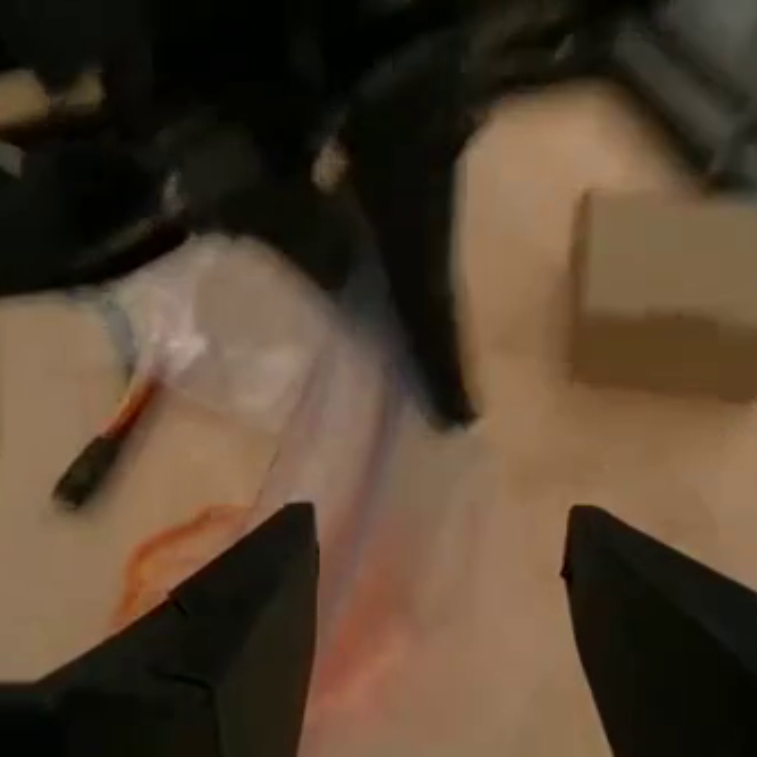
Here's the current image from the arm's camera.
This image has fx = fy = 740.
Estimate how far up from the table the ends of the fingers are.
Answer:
approximately 22.5 centimeters
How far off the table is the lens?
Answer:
approximately 32.3 centimeters
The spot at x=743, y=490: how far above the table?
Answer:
approximately 0.0 centimeters
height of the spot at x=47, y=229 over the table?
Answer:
approximately 21.2 centimeters
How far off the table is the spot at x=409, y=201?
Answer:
approximately 22.1 centimeters
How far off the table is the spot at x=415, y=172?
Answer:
approximately 22.7 centimeters
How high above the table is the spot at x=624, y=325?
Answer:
approximately 4.3 centimeters
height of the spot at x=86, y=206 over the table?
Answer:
approximately 21.3 centimeters
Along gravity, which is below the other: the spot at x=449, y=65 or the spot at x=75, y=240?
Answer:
the spot at x=75, y=240
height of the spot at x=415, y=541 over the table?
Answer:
approximately 0.0 centimeters
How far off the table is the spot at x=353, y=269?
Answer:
approximately 20.3 centimeters
